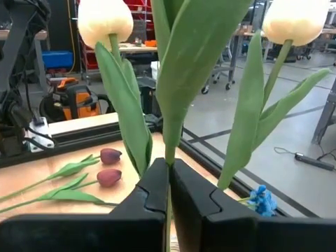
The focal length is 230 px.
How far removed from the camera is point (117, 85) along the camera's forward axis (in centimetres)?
13.3

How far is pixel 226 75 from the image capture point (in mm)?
4453

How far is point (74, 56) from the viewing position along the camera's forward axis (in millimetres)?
3774

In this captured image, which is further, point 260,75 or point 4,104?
point 4,104

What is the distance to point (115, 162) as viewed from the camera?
0.49 m

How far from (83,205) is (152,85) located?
194.9cm

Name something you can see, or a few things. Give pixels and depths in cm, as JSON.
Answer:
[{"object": "cream tulip", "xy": [105, 20], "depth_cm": 13.0}]

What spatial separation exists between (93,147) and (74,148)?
0.04 metres

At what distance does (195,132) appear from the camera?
2.55m

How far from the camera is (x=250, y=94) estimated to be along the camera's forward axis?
144 mm

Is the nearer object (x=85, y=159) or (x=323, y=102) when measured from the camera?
(x=85, y=159)

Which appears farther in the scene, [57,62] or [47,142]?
[57,62]

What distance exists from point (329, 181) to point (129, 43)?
9.341 feet

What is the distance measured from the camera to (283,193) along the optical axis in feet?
5.79

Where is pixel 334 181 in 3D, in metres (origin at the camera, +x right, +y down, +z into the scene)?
(1.356, 0.451, 1.954)

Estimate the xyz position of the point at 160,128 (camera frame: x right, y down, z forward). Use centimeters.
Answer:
(-2.2, 0.7, 64.2)

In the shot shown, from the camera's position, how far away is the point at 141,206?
6.1 cm

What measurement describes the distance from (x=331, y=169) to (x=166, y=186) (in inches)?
98.05
